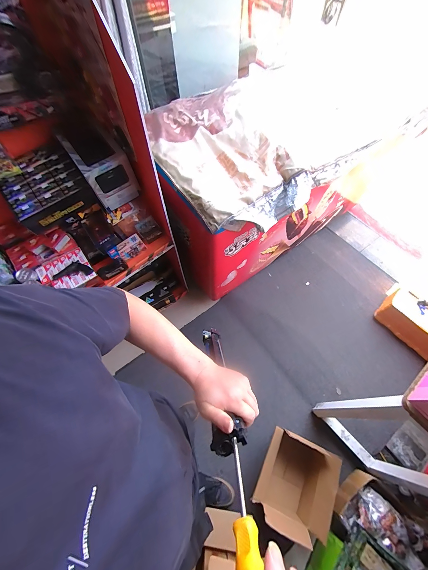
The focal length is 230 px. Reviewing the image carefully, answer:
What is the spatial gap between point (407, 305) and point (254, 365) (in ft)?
3.100

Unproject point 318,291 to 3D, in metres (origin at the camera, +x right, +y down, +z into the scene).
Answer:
(0.702, 0.047, 1.552)

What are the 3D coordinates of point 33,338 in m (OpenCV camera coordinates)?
(-0.185, 0.055, 0.237)

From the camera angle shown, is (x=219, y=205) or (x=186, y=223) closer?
(x=219, y=205)

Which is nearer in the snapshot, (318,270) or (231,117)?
(231,117)

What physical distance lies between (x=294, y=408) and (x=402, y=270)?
128.8 cm

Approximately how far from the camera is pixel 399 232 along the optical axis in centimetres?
182.5

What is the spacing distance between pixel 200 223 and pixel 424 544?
62.19 inches

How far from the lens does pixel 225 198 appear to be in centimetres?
84.7

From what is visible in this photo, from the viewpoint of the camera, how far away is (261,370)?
1.322 meters

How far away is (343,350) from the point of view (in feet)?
4.360

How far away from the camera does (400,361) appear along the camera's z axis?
1.331 metres

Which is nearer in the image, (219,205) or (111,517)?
(111,517)

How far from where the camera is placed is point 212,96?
3.730 ft

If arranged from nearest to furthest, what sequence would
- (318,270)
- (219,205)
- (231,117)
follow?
(219,205)
(231,117)
(318,270)

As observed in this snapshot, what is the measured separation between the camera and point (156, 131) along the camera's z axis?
3.300 feet

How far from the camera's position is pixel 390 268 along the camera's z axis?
5.594 ft

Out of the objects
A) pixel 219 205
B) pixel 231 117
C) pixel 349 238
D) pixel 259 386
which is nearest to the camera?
pixel 219 205

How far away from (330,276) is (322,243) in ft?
0.972

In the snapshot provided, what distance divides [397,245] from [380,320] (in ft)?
2.668

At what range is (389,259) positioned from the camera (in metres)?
1.742

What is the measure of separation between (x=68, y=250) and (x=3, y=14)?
26.84 inches

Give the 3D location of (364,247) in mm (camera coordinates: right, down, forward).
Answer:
(1167, -294, 1798)
